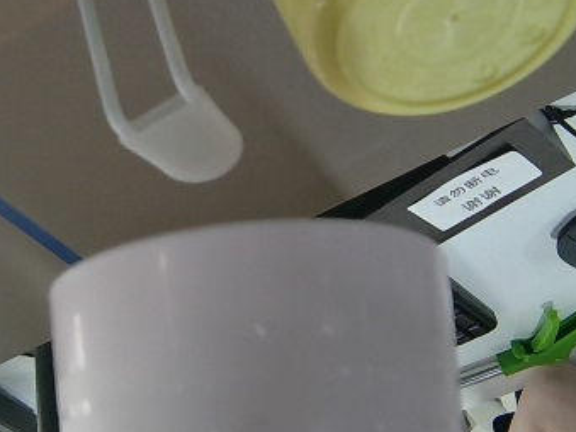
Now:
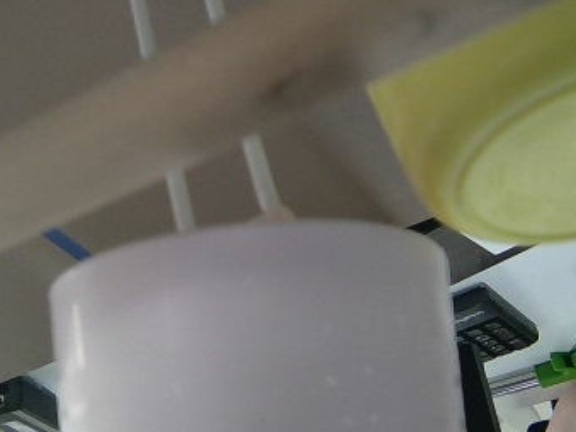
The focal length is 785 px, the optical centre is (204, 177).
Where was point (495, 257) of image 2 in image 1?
[443, 233]
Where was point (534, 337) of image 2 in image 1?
[493, 324]
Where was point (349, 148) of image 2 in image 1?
[291, 118]
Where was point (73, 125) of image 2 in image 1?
out of view
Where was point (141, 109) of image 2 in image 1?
out of view
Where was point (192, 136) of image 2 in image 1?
out of view
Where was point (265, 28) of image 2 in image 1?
out of view
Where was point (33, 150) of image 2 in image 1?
out of view
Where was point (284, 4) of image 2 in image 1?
out of view
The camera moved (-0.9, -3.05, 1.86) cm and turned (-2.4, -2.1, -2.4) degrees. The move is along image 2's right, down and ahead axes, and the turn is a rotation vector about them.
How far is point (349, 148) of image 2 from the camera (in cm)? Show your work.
Match in image 1: (291, 118)
Lens distortion: small
Corrected for the turn = (291, 118) rotated by (2.4, 2.1, 2.4) degrees = (324, 89)
Disparity in y = 89 - 148 = -59 px
Pixels from centre = 89 - 177 = -88 px
Depth = (focal length × move down - pixels from centre × move ahead) / disparity = (785 × (-3.05) - (-88) × 1.86) / (-59) = (-2394.25 - (-163.68)) / (-59) = -2230.57 / (-59) = 37.8 cm
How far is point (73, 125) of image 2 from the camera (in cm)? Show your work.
Match in image 1: out of view, so can't triangulate
Estimated depth ≈ 8.8 cm
